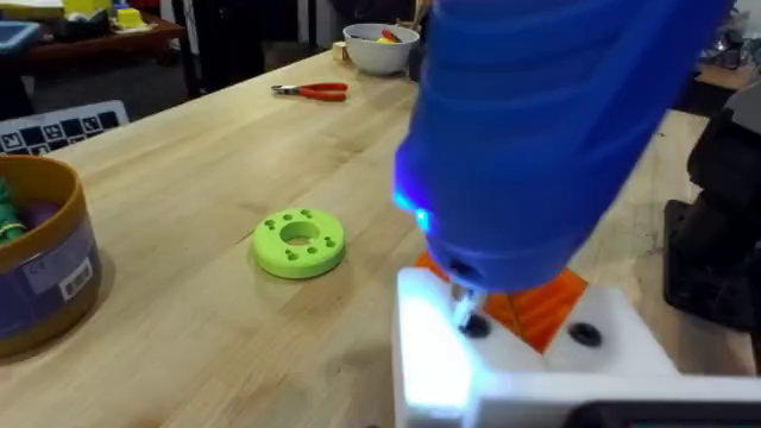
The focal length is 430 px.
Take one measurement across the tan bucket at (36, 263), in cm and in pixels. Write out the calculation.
Physical size ≈ 14.3 cm
Opposite edges: (51, 158), (51, 339)
Size in the image = 339 − 158 = 181 px
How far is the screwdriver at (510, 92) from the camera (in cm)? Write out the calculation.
Physical size ≈ 5.1 cm
Opposite edges: (427, 44), (634, 163)
Size in the image = √((634 − 427)² + (163 − 44)²) = 239 px
Depth = focal length × physical size / size in the image = 430 × 5.1 / 239 = 9.2 cm
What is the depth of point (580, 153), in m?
0.09
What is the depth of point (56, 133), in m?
1.34
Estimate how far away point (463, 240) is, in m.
0.10
